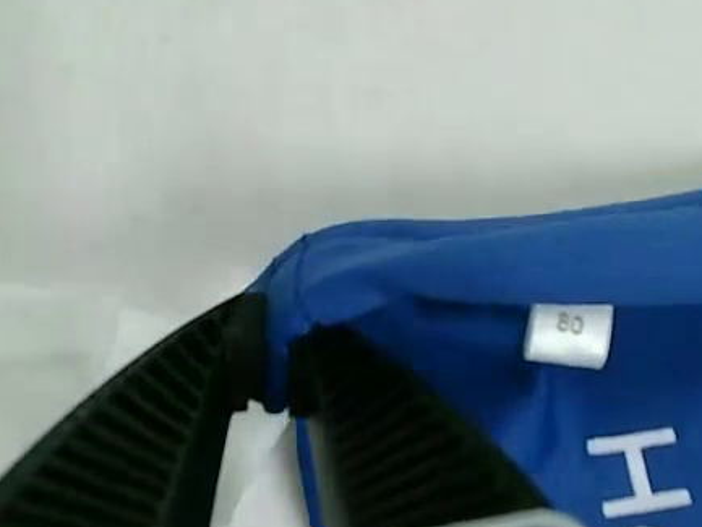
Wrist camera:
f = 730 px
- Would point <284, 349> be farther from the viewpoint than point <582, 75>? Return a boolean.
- False
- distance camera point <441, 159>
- 7.1 inches
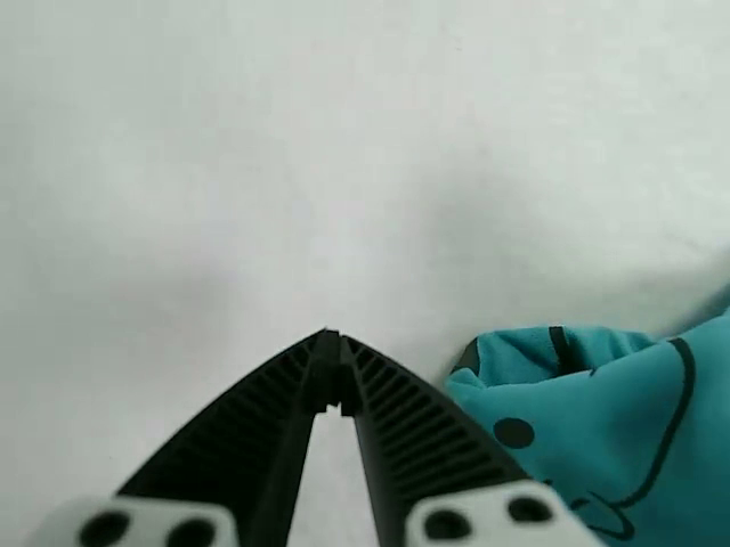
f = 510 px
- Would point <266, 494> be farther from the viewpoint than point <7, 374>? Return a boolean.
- False
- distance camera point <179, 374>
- 7.5 inches
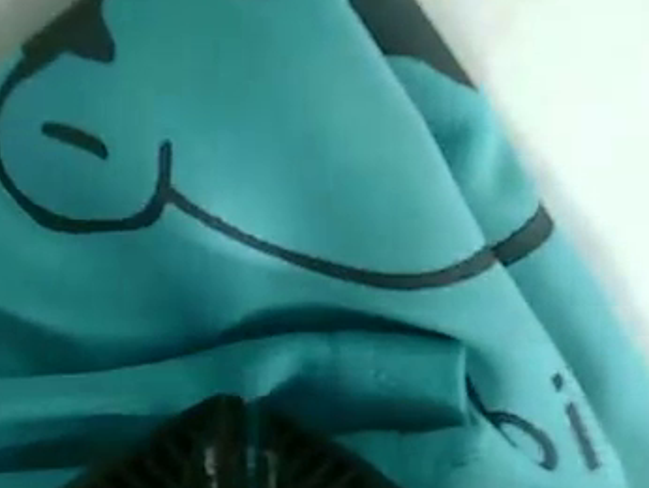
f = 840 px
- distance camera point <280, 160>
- 4.6 inches
